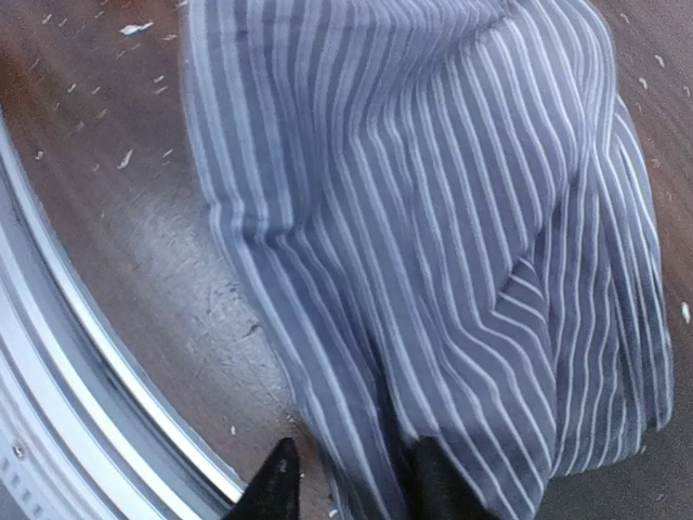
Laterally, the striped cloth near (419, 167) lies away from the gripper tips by 2 centimetres right.
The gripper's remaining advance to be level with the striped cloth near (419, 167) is 4 centimetres.
